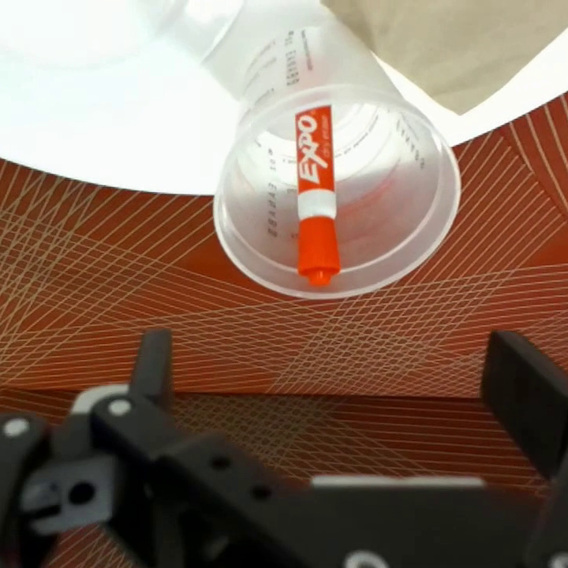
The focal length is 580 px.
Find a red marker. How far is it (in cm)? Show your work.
Pixel: (315, 158)
Endpoints: (298, 197), (335, 195)
Size in pixels = √((335 - 298)² + (197 - 195)²) = 37 px
Physical size ≈ 1.6 cm
Depth = focal length × physical size / size in pixels = 580 × 1.6 / 37 = 25.1 cm
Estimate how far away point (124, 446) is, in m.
0.105
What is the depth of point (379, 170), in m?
0.274
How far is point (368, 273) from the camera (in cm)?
25.0
